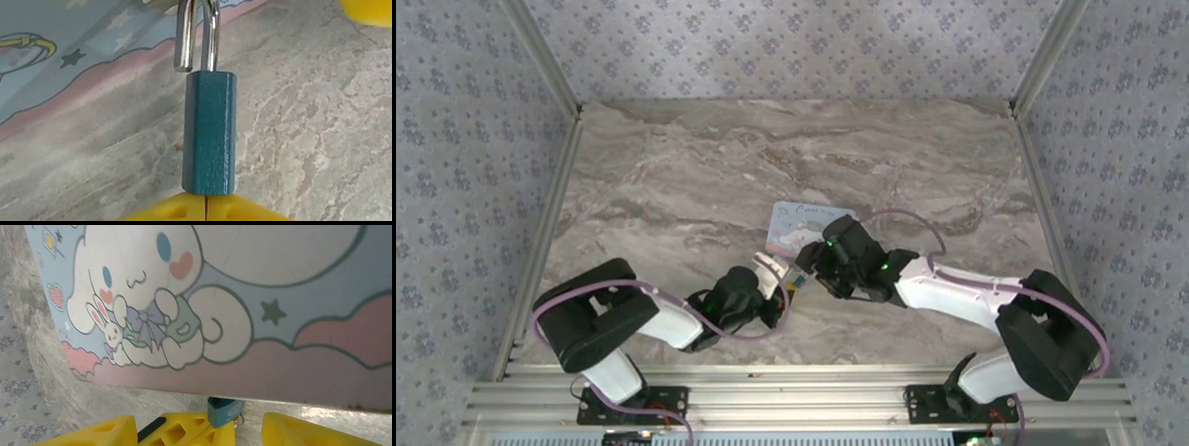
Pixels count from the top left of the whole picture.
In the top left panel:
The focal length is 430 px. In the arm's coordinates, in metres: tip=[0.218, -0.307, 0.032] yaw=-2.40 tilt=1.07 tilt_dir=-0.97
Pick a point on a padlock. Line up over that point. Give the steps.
Padlock: pixel (206, 132)
Spot straight below the gripper: (199, 215)
Gap right in the image ~ -0.001 m
Gap up in the image ~ 0.013 m
Image right, in the arm's axes = (cos(yaw), sin(yaw)) = (cos(-2.40), sin(-2.40)) = (-0.737, -0.675)
Image up, in the arm's axes = (-sin(yaw), cos(yaw)) = (0.675, -0.737)
Move = gap right * image right + gap up * image up = -0.001 * (-0.737, -0.675) + 0.013 * (0.675, -0.737) = (0.010, -0.009) m
New position = tip + move = (0.218, -0.307) + (0.010, -0.009) = (0.228, -0.316) m
Distance to move = sqrt(0.010**2 + (-0.009)**2) = 0.013 m
Lined up to begin with (within 0.02 m)? 0.013 < 0.02, so yes
